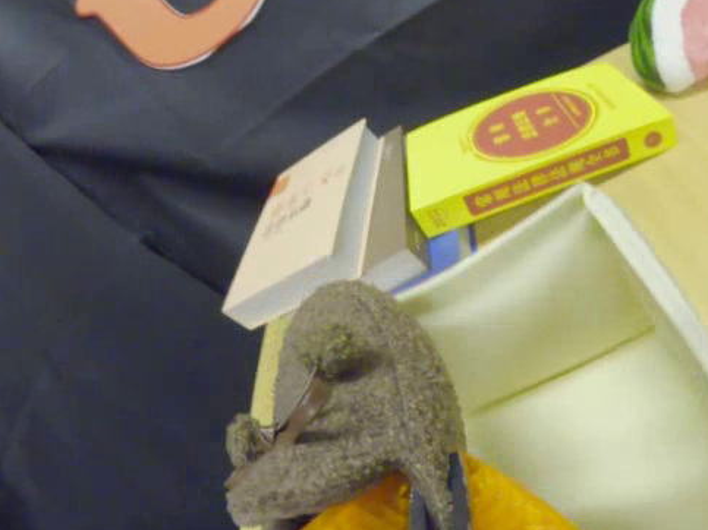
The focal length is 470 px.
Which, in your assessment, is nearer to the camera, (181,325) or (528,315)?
(528,315)

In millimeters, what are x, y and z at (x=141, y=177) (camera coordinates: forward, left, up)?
(874, 440, 192)

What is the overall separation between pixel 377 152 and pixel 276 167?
1.016 feet

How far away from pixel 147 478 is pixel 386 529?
878 mm

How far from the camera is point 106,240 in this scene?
2.817ft

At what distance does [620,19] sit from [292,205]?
24.65 inches

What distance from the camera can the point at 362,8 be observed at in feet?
2.08

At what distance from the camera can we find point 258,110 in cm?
76.9

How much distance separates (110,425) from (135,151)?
58.5 centimetres

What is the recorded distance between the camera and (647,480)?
0.668ft

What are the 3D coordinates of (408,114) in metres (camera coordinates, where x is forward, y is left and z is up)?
(0.756, -0.083, 0.289)

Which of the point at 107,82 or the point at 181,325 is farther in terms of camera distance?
the point at 181,325

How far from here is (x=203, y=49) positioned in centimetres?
69.5

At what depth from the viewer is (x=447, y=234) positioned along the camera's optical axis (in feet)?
1.53

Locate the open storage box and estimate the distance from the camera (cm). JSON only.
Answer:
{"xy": [666, 419], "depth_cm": 21.7}

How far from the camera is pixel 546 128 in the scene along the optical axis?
422mm

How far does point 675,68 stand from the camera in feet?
1.18

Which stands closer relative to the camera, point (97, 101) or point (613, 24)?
point (613, 24)

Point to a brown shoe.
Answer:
(349, 412)
